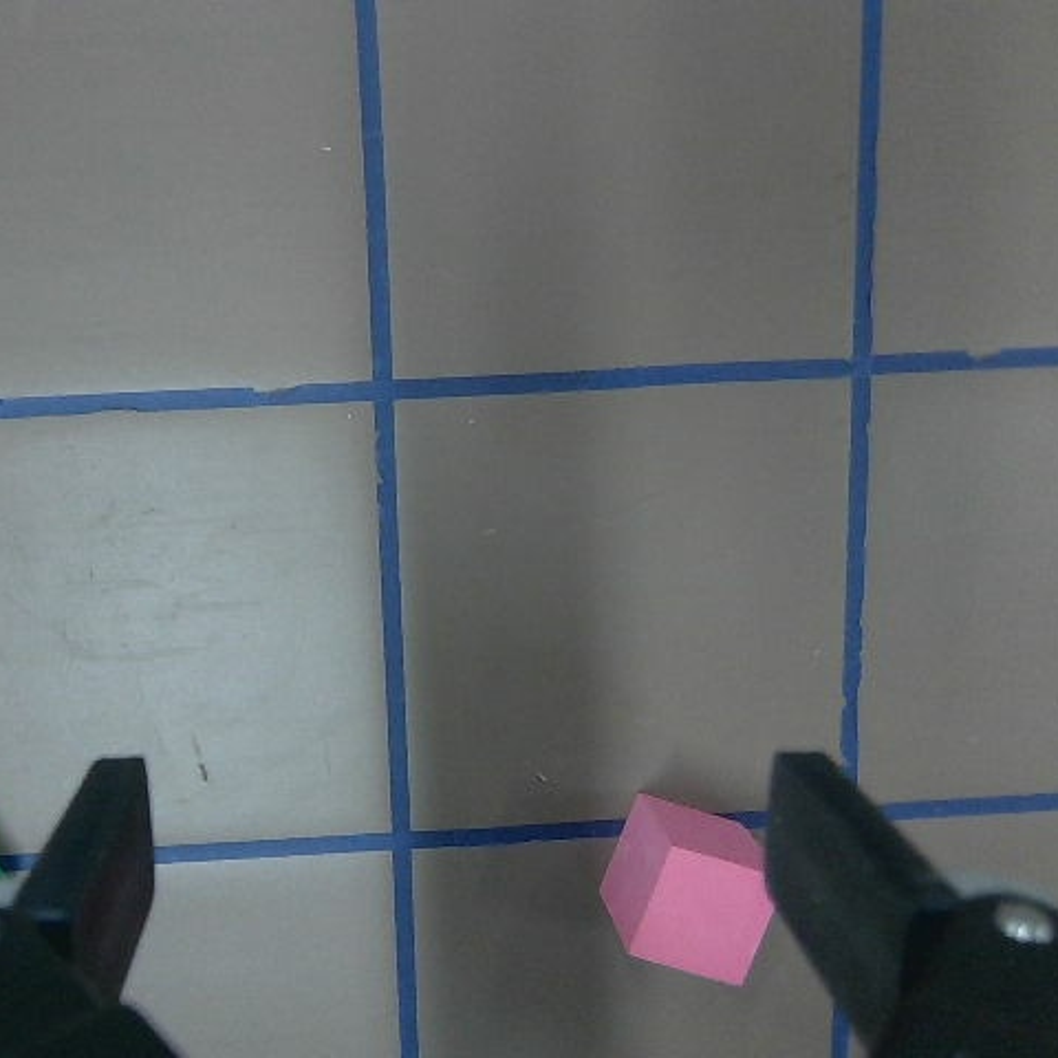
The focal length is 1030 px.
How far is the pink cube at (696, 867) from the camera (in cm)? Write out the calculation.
Physical size ≈ 7.8 cm
Edge pixels: (666, 963), (713, 816)
Size in pixels = √((713 - 666)² + (963 - 816)²) = 154 px
Depth = focal length · physical size / size in pixels = 1030 · 7.8 / 154 = 52.2 cm
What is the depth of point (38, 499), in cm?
51.2
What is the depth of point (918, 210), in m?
0.502
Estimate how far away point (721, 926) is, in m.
0.492
